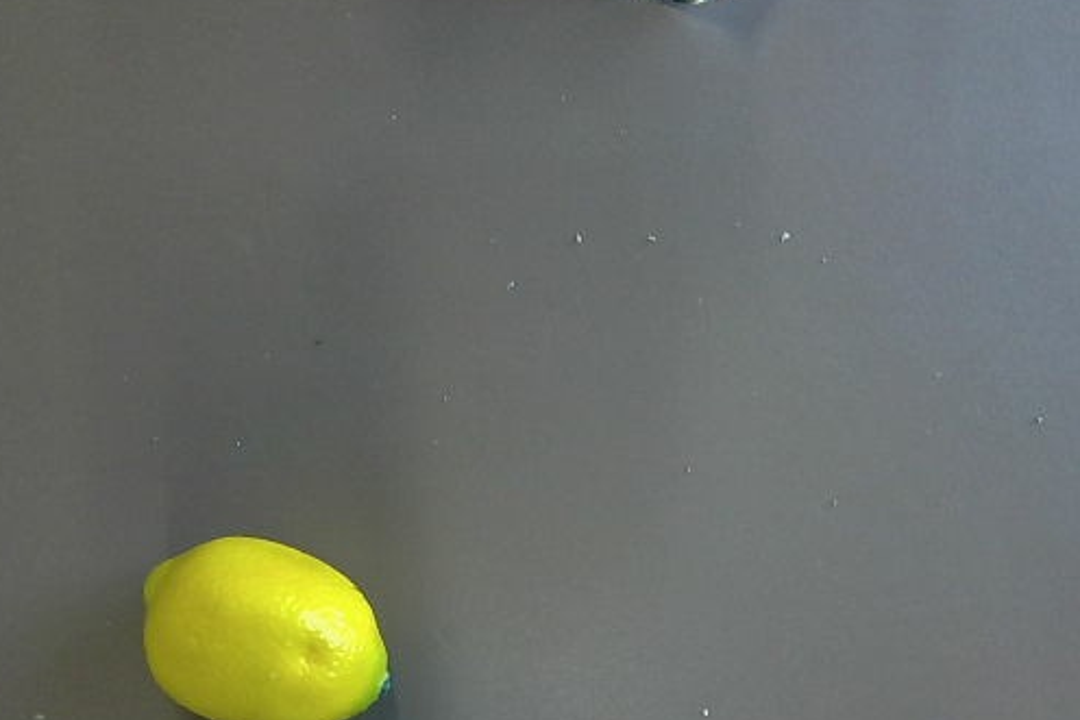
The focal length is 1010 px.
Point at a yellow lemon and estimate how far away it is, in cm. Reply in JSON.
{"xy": [260, 638], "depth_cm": 34.4}
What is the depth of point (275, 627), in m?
0.345
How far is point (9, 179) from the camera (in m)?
0.397
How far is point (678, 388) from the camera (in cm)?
39.4
